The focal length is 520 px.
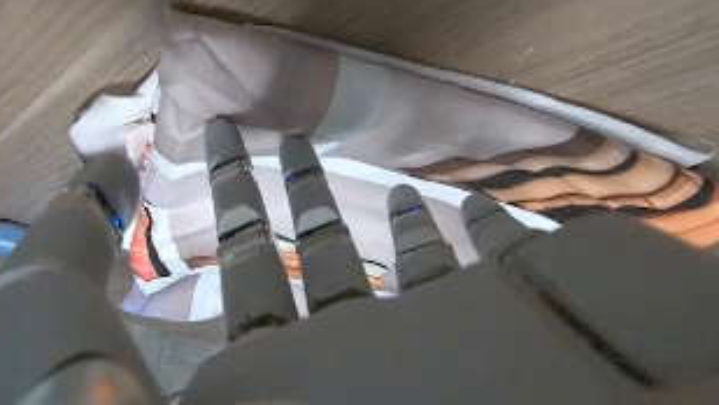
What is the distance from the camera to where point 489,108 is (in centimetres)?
20.7

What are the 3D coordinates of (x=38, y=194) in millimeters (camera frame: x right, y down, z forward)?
(-243, -5, 352)

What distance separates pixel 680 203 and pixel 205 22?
20.4cm

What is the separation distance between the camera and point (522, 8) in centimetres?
17.3

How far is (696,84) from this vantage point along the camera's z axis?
206 millimetres

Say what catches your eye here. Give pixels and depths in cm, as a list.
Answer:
- fabric [413, 131]: 20.7 cm

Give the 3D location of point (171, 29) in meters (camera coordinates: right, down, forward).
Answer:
(-0.066, -0.056, 0.168)

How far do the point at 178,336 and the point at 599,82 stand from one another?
3.067ft

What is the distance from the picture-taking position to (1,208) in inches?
15.15

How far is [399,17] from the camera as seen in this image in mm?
177

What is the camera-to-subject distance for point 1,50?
19.7 cm

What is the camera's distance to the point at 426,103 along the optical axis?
7.92 inches

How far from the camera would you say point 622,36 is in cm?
18.4
